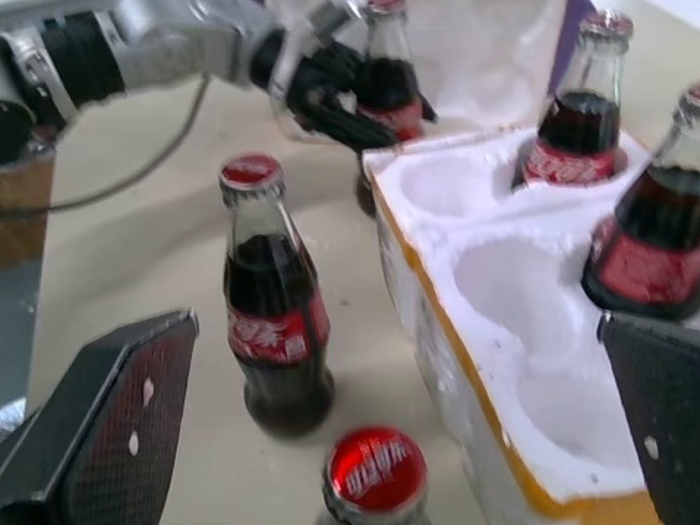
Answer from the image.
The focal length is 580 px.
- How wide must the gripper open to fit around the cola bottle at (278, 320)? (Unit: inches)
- 1.9 inches
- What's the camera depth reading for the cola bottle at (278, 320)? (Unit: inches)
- 11.5 inches
